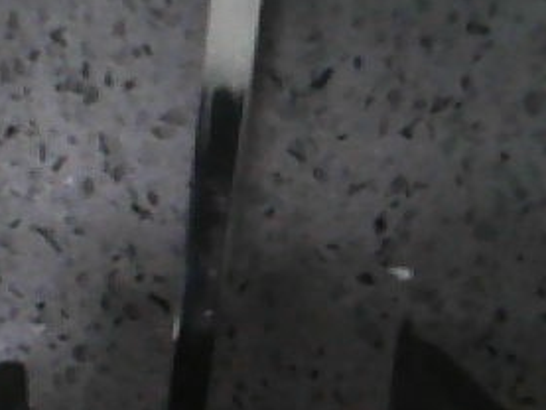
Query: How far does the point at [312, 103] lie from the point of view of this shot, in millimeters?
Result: 145 millimeters
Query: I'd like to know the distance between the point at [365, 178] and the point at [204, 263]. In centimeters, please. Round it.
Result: 3 centimeters
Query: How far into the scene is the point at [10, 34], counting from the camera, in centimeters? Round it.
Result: 14 centimeters
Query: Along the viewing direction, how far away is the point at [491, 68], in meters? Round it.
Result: 0.15 meters
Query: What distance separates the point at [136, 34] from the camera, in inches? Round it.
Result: 6 inches
